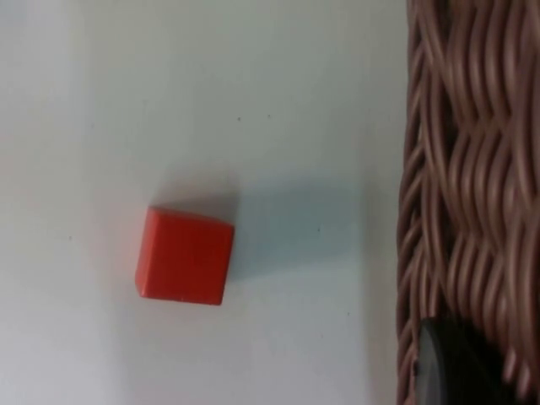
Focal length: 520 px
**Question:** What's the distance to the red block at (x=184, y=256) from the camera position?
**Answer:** 0.184 metres

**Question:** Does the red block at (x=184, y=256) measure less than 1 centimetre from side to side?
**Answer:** nope

